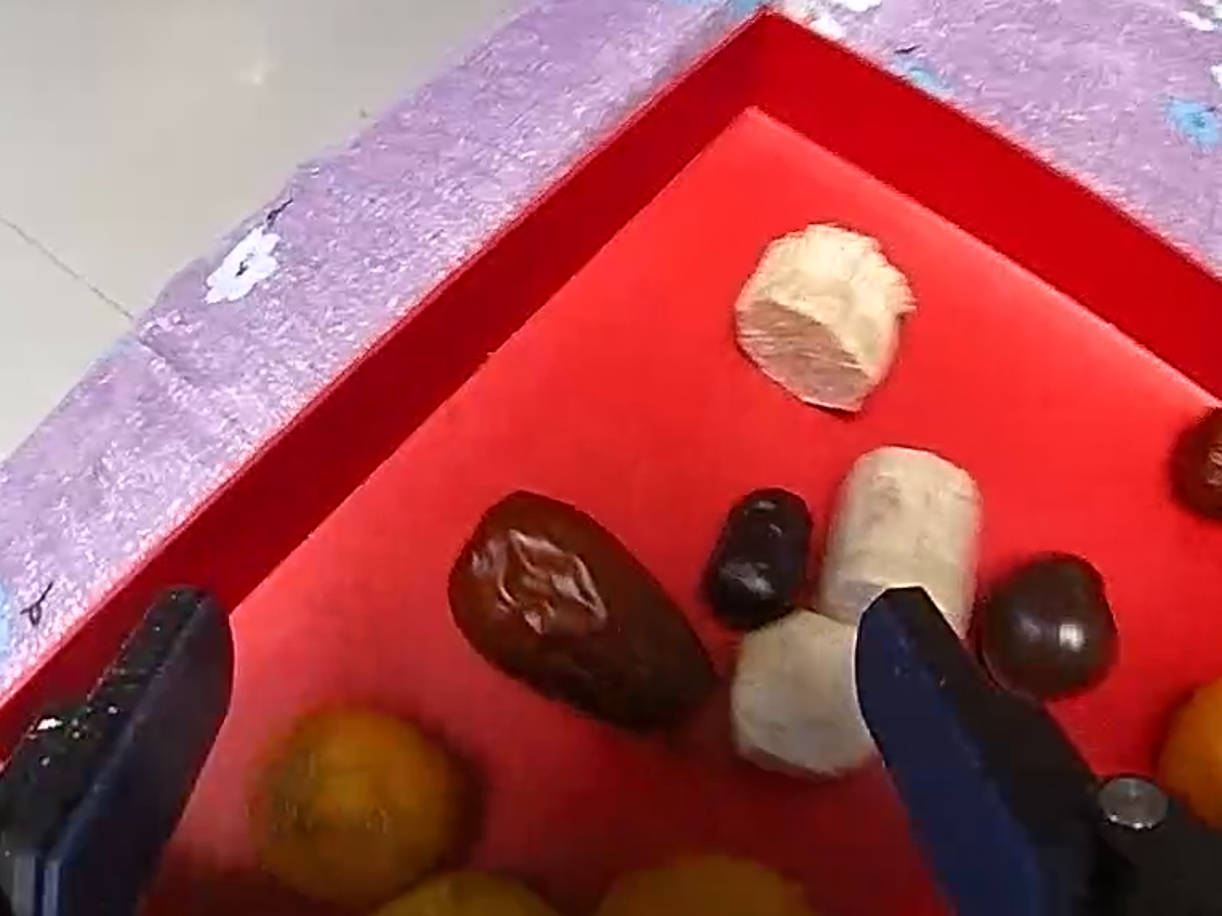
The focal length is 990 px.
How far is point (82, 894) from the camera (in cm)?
6.7
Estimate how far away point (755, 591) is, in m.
0.163
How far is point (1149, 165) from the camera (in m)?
0.259
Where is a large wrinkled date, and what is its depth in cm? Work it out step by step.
Pixel: (575, 610)
Opposite edges: (536, 690), (636, 557)
Apparent span = √((636 - 536)² + (690 - 557)²) = 166 px
Real span ≈ 2.7 cm
Distance = focal length × real span / apparent span = 990 × 2.7 / 166 = 16.1 cm
